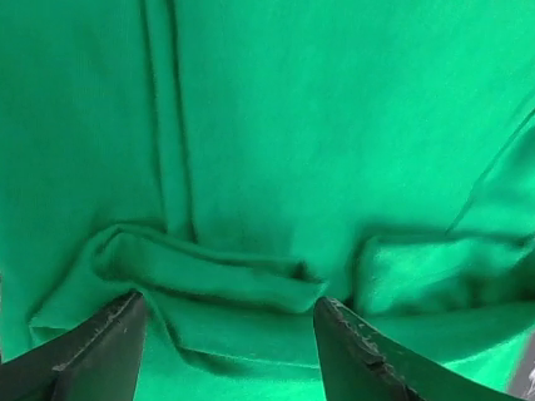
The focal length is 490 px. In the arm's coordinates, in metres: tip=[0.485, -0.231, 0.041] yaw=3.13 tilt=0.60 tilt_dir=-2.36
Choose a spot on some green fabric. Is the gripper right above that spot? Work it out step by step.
Green fabric: at (239, 130)
Spot straight below the gripper: (213, 287)
Gap right in the image ~ 0.011 m
Gap up in the image ~ 0.049 m
Image right, in the arm's axes = (cos(yaw), sin(yaw)) = (cos(3.13), sin(3.13)) = (-1.000, 0.012)
Image up, in the arm's axes = (-sin(yaw), cos(yaw)) = (-0.012, -1.000)
Move = gap right * image right + gap up * image up = 0.011 * (-1.000, 0.012) + 0.049 * (-0.012, -1.000) = (-0.012, -0.049) m
Goal = tip + move = (0.485, -0.231) + (-0.012, -0.049) = (0.473, -0.280) m
Distance to move = sqrt((-0.012)**2 + (-0.049)**2) = 0.050 m
Lined up (within 0.02 m)? 0.050 >= 0.02, so no
